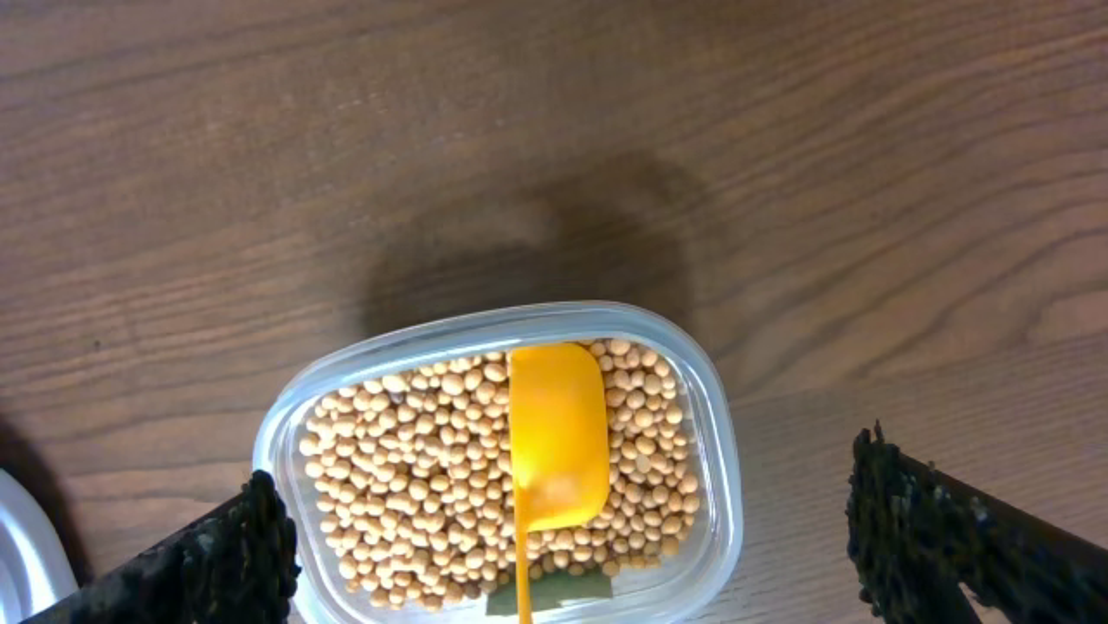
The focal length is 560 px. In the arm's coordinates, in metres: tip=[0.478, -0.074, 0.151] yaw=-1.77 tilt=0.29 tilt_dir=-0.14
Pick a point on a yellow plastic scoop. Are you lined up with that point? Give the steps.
Yellow plastic scoop: pixel (556, 399)
Going straight down, the gripper lands at: (555, 377)
Gap right in the image ≈ 0.001 m
Gap up in the image ≈ -0.007 m
Image right, in the arm's axes = (cos(yaw), sin(yaw)) = (cos(-1.77), sin(-1.77)) = (-0.198, -0.980)
Image up, in the arm's axes = (-sin(yaw), cos(yaw)) = (0.980, -0.198)
Move = gap right * image right + gap up * image up = 0.001 * (-0.198, -0.980) + (-0.007) * (0.980, -0.198) = (-0.007, 0.000) m
Goal = tip + move = (0.478, -0.074) + (-0.007, 0.000) = (0.471, -0.074) m
Distance to move = sqrt((-0.007)^2 + 0.000^2) = 0.007 m
Lined up (within 0.02 m)? 0.007 < 0.02, so yes
